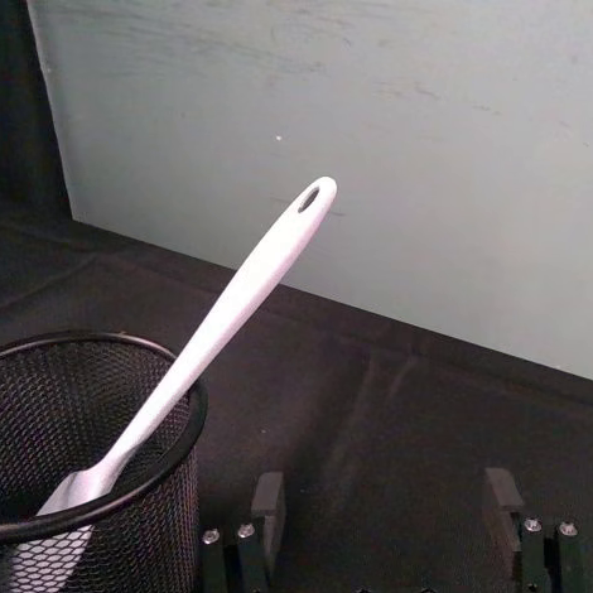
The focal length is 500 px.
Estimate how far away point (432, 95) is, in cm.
61.1
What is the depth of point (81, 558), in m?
0.14
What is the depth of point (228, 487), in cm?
27.0
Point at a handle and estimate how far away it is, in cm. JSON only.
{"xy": [281, 245], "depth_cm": 14.9}
